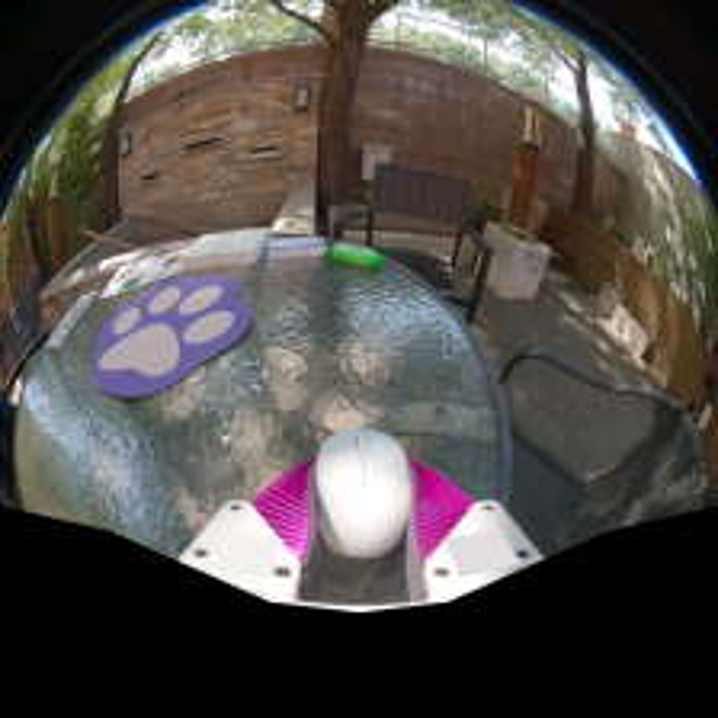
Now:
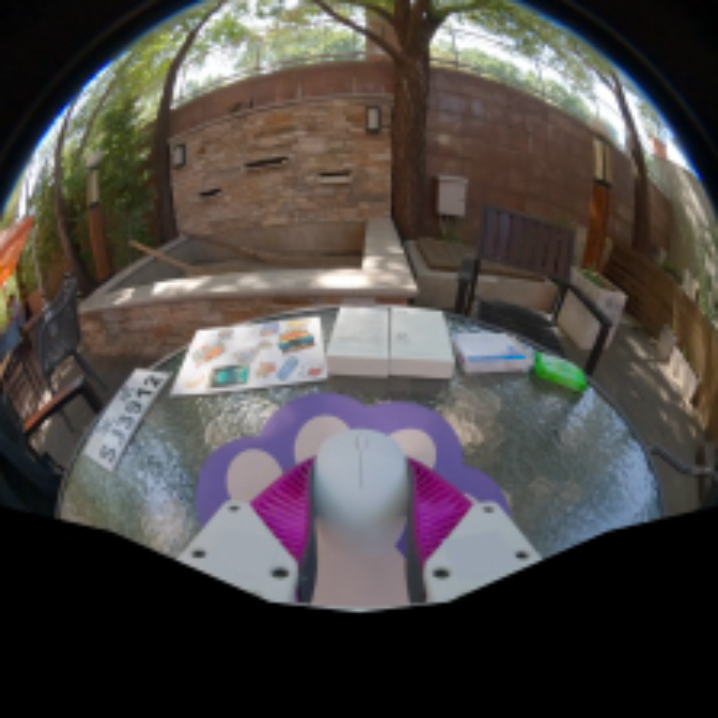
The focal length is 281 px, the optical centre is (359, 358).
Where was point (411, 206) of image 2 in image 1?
[335, 175]
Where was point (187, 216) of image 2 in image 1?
[130, 200]
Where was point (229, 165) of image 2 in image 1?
[169, 148]
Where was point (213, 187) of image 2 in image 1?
[153, 171]
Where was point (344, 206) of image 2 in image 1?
[272, 178]
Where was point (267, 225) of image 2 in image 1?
[201, 202]
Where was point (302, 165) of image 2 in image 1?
[235, 143]
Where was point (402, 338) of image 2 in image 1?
[229, 243]
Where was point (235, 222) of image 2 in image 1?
[172, 201]
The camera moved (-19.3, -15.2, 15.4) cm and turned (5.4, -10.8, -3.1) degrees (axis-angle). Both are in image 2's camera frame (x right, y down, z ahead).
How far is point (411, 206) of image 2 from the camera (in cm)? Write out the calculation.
Match in image 1: (335, 175)
Lens distortion: too large to triangulate
Depth by eye ≈ 246.3 cm
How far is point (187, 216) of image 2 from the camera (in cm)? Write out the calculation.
Match in image 1: (130, 200)
Lens distortion: too large to triangulate
Depth by eye ≈ 259.1 cm
